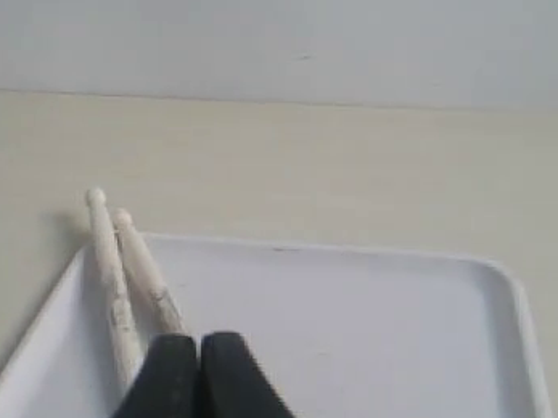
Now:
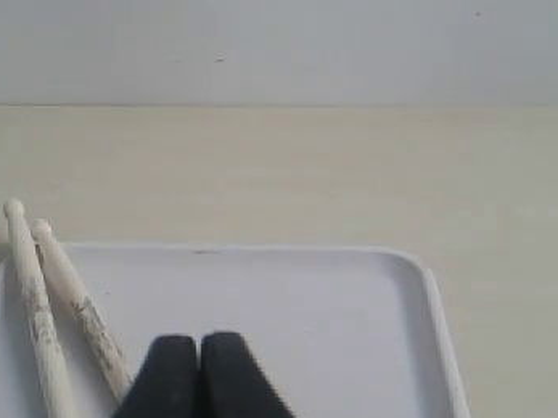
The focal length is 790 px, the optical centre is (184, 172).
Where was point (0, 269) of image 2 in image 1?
[80, 255]
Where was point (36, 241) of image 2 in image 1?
[116, 230]
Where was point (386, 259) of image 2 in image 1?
[472, 268]
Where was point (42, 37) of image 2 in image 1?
[128, 29]
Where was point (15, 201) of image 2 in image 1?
[97, 190]
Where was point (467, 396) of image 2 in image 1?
[554, 413]
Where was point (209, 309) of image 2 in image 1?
[288, 307]
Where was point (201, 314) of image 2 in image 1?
[279, 311]
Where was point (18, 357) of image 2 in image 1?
[95, 343]
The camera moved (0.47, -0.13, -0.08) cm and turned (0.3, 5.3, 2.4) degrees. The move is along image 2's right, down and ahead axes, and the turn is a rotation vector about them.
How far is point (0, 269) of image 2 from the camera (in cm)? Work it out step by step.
Match in image 1: (80, 255)
Lens distortion: small
With the camera's turn undone = (80, 255) rotated by (-0.3, -5.3, -2.4) degrees = (8, 266)
Disparity in x = 8 - 0 = 8 px, too small to triangulate
Estimated depth ~ 49.6 cm
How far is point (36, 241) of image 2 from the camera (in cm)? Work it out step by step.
Match in image 1: (116, 230)
Lens distortion: small
With the camera's turn undone = (116, 230) rotated by (-0.3, -5.3, -2.4) degrees = (44, 239)
Disparity in x = 44 - 36 = 8 px, too small to triangulate
Estimated depth ~ 51.6 cm
